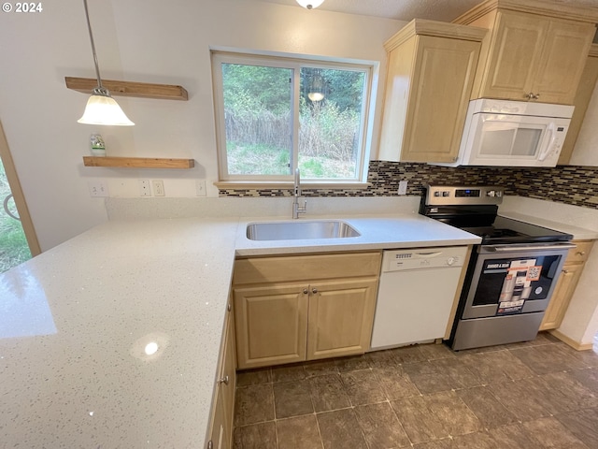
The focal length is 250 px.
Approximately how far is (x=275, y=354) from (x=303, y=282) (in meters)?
0.53

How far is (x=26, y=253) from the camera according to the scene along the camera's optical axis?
1740 millimetres

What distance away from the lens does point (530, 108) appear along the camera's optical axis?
159 cm

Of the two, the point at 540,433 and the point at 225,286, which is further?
the point at 540,433

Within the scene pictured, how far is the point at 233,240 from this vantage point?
4.70 ft

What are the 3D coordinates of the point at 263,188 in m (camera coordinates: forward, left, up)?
(1.86, 0.26, 0.27)

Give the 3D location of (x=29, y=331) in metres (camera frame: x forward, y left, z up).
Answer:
(0.70, 0.75, -0.30)

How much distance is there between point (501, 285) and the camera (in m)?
1.69

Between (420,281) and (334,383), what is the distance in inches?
33.1

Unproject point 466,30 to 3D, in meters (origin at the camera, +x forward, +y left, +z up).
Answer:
(1.47, -0.98, 1.13)

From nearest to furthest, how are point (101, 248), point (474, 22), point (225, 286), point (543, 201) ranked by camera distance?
point (225, 286)
point (101, 248)
point (474, 22)
point (543, 201)

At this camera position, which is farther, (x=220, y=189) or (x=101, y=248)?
(x=220, y=189)

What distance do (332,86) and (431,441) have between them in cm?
226

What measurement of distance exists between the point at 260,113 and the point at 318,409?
6.34 feet

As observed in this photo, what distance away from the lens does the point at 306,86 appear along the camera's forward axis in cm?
186

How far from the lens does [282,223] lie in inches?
72.5

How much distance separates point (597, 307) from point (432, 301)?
1.22 metres

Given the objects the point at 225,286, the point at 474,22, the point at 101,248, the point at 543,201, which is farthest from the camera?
the point at 543,201

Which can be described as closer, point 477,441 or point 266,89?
point 477,441

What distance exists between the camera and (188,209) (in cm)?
180

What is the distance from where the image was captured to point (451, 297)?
171cm

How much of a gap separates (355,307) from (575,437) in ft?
4.15

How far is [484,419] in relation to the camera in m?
1.39
